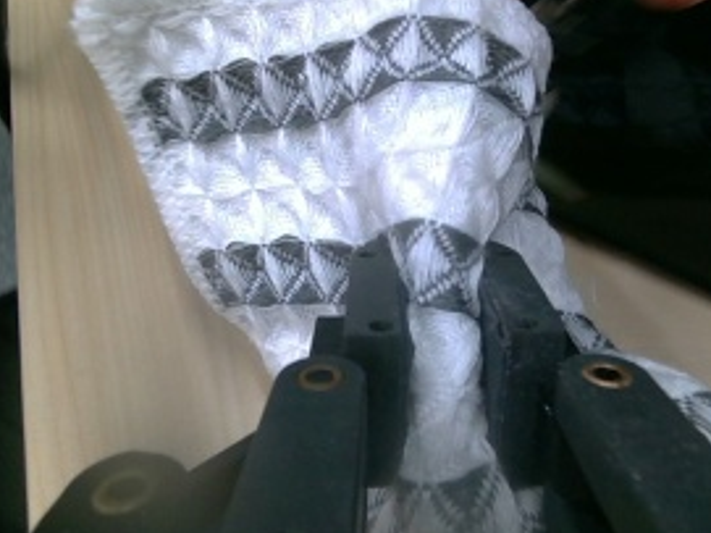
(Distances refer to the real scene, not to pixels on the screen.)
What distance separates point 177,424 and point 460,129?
11.2cm

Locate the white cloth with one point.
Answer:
(352,137)

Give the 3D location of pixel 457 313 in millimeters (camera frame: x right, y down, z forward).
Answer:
(16, 7, 90)

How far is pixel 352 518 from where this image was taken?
2.01 inches

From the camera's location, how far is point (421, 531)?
0.080 meters

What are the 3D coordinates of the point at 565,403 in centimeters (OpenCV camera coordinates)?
(2.5, 1.6, 6.8)

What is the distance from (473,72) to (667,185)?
92 millimetres

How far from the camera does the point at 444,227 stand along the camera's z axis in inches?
3.68

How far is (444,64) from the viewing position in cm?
10.8

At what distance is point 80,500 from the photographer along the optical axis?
5.7 cm

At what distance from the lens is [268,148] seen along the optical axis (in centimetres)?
14.0

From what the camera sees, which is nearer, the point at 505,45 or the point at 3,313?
the point at 505,45

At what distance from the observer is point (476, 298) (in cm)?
9.1

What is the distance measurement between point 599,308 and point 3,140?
1532mm

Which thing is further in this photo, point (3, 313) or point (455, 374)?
point (3, 313)

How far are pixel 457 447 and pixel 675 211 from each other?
11.8 cm

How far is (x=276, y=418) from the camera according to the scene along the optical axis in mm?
64

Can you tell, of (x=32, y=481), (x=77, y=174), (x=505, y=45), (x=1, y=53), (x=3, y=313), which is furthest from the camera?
(x=3, y=313)
